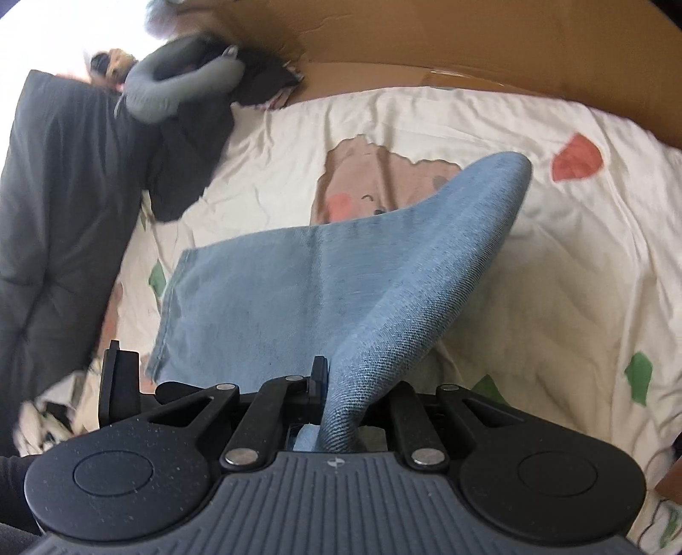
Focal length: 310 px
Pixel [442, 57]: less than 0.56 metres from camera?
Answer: yep
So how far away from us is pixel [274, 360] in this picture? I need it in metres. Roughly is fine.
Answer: The camera is 0.33 metres from pixel [274, 360].
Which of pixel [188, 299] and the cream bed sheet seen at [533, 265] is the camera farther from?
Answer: Pixel [188, 299] is deeper.
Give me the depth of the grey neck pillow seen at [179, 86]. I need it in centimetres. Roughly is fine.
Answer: Looks like 45 centimetres.
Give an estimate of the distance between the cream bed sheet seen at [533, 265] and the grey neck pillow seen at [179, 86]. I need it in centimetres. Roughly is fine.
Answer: roughly 63 centimetres
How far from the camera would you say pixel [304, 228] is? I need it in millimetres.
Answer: Roughly 362 millimetres.
